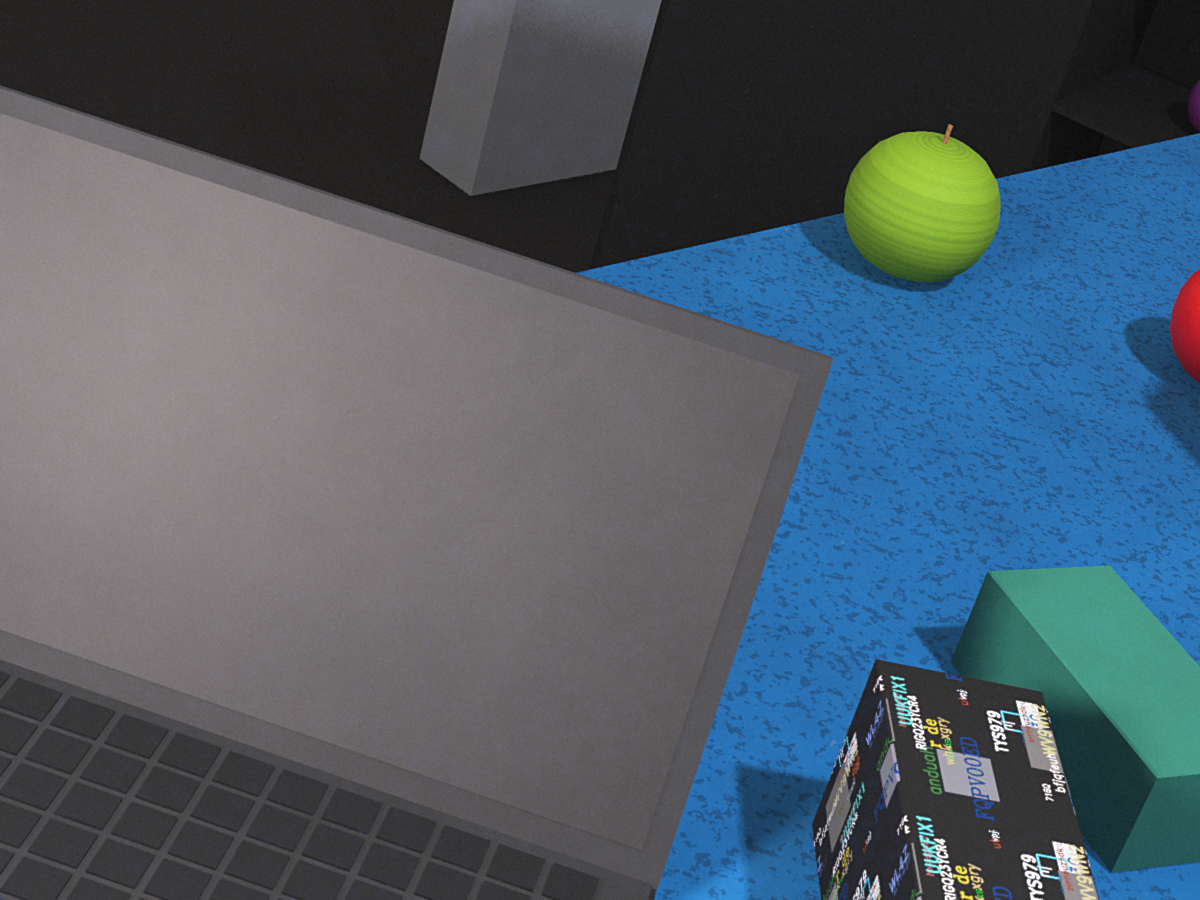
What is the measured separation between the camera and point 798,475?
3.293 ft

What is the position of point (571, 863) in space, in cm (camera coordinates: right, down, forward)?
(-0.9, 13.7, 73.3)

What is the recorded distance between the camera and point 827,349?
1.115 m

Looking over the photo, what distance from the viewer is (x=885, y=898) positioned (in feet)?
2.268

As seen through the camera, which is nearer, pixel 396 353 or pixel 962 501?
pixel 396 353

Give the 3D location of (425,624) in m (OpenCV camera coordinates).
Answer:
(-0.058, 0.058, 0.739)

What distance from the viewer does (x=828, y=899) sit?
0.756 metres

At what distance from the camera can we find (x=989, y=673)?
2.894 ft

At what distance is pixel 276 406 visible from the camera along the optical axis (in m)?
0.743

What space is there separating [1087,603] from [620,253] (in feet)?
3.548

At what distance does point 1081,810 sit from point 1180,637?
162mm

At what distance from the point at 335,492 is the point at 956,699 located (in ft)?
0.724

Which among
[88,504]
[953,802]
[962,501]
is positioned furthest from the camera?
[962,501]

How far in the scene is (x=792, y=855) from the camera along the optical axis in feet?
2.566

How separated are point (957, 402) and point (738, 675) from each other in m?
0.289

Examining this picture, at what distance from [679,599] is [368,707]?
11.0 centimetres

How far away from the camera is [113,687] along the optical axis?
0.747 metres

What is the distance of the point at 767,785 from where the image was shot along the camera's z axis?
812 millimetres

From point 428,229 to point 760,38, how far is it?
115.2cm

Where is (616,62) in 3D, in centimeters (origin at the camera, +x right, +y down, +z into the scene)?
(2.4, -56.6, 323.4)

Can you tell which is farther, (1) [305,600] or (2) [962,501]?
(2) [962,501]

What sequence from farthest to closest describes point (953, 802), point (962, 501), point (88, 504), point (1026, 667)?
point (962, 501) → point (1026, 667) → point (88, 504) → point (953, 802)
